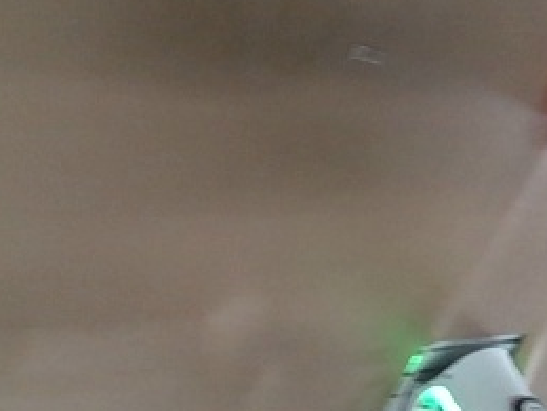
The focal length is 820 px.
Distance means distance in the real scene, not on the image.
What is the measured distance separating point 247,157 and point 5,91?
0.208 m

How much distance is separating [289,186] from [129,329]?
0.199 metres

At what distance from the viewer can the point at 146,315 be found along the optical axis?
30.30 inches

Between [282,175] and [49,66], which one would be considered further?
[282,175]

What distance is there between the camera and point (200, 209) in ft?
2.363

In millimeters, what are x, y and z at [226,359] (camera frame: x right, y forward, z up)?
(-48, 861, -161)

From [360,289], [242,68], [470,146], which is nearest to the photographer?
[242,68]

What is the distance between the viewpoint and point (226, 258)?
0.770 m

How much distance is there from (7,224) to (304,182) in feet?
0.845

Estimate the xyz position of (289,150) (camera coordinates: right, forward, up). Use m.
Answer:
(0.015, 0.724, 0.048)

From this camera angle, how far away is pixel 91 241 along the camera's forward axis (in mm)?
688

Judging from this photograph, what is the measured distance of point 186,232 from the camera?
2.396 feet

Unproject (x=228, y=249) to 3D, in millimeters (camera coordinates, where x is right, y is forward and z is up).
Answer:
(-40, 764, -41)

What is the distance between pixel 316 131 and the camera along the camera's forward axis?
2.375 feet

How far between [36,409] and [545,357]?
2.542 ft

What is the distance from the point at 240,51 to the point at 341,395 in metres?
0.526

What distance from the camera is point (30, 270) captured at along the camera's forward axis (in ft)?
2.228

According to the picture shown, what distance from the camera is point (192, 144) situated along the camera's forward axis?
674 millimetres

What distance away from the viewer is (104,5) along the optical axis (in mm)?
570

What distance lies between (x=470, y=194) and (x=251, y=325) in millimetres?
276

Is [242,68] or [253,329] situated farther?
[253,329]

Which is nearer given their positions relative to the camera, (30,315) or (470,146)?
(30,315)

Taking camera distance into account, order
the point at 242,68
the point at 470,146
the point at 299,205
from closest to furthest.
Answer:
the point at 242,68 → the point at 299,205 → the point at 470,146
